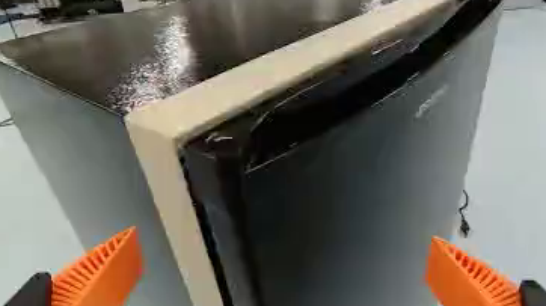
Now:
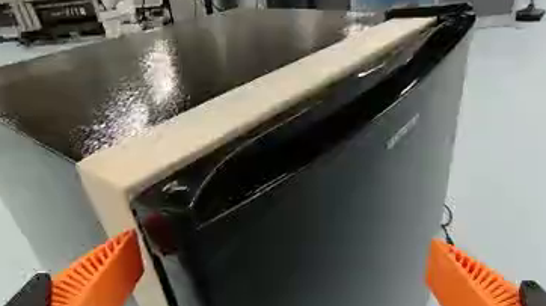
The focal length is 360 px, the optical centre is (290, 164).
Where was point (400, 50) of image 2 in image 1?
[428, 22]
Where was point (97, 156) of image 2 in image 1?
[144, 109]
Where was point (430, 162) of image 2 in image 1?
[454, 136]
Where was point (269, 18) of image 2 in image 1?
out of view
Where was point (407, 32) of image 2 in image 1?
[436, 4]
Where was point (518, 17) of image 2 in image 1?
out of view
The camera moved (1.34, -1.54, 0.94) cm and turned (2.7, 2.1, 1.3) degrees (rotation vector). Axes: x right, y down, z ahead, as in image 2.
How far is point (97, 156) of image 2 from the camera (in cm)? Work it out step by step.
Match in image 1: (144, 109)
Lens distortion: small
Corrected for the turn = (144, 109) rotated by (-2.7, -2.1, -1.3) degrees = (128, 129)
Shift in x = 128 - 97 = 31 px
Pixels from centre = 128 - 290 = -162 px
Depth = (focal length · move right - pixels from centre · move ahead) / shift = (360 · 1.34 - (-162) · 0.94) / 31 = (482.4 - (-152.28)) / 31 = 634.68 / 31 = 20.5 cm
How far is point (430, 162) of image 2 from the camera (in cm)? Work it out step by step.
Match in image 1: (454, 136)
Lens distortion: small
Corrected for the turn = (454, 136) rotated by (-2.7, -2.1, -1.3) degrees = (437, 150)
Shift in y = 150 - 162 = -12 px
Pixels from centre = 150 - 164 = -14 px
Depth = (focal length · move down - pixels from centre · move ahead) / shift = (360 · (-1.54) - (-14) · 0.94) / (-12) = (-554.4 - (-13.16)) / (-12) = -541.24 / (-12) = 45.1 cm
